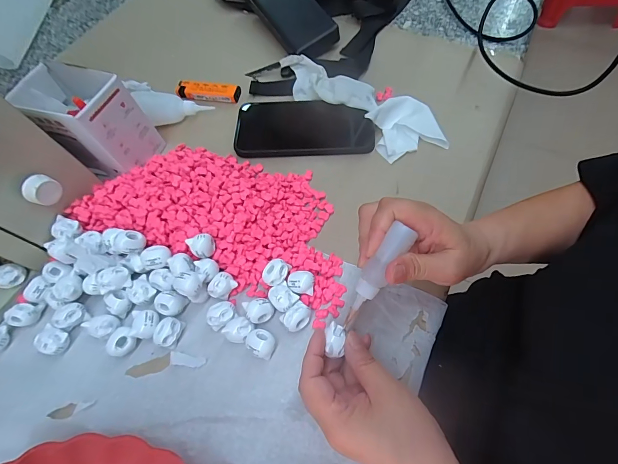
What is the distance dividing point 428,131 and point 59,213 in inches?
15.41

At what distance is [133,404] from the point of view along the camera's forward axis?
0.308 meters

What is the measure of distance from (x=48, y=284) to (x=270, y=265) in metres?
0.214

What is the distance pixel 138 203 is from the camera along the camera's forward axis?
1.184 ft

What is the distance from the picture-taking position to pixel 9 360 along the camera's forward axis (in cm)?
35.2

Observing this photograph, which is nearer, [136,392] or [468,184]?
[136,392]

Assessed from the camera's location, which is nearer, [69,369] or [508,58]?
[69,369]

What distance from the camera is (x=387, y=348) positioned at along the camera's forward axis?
29.9cm

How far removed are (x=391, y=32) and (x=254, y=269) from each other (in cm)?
38.9

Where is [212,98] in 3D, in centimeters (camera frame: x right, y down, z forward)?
(-12.3, -17.3, 46.9)

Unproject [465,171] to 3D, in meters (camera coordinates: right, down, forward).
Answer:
(0.174, -0.067, 0.366)

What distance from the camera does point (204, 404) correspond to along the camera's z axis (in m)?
0.299

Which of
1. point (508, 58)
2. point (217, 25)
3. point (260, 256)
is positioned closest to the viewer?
point (260, 256)

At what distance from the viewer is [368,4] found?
1.618ft

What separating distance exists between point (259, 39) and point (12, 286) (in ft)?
1.375

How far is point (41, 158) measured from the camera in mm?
349

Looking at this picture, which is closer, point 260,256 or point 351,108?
point 260,256

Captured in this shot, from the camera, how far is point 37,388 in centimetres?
33.1

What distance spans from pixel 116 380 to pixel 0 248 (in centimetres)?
15.8

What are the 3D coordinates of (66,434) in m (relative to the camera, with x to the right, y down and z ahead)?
(-0.189, 0.159, 0.298)

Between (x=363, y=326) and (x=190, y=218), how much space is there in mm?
194

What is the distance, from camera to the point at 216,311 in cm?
32.1

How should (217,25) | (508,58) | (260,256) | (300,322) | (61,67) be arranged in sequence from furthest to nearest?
(217,25), (508,58), (61,67), (260,256), (300,322)
